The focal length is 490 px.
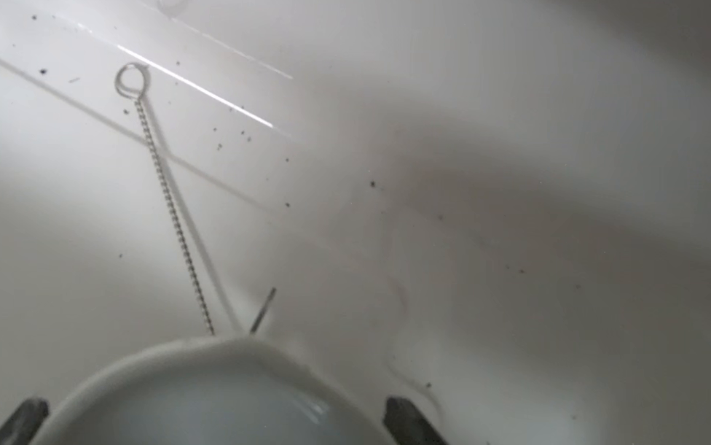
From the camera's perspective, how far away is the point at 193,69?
0.127 m

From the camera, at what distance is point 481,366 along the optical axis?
0.478 feet

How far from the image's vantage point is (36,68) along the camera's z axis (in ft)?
0.404

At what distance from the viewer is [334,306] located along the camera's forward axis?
0.460 ft

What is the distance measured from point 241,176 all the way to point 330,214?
2.6cm

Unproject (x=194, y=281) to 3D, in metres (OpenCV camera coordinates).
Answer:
(-0.045, 0.016, 0.135)

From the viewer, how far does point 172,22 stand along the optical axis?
12.5cm

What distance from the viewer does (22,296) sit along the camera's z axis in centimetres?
13.0

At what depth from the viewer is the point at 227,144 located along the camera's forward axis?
0.132m

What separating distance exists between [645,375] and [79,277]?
15.0cm

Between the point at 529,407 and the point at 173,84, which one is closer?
the point at 173,84

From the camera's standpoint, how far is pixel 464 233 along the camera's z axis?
14.2cm

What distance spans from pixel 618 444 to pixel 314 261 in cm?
8.5

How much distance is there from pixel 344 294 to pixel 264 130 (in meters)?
0.046

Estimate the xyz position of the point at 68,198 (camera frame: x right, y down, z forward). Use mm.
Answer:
(-83, -6, 129)

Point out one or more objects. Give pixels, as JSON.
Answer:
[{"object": "thin wire brush", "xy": [175, 209]}]
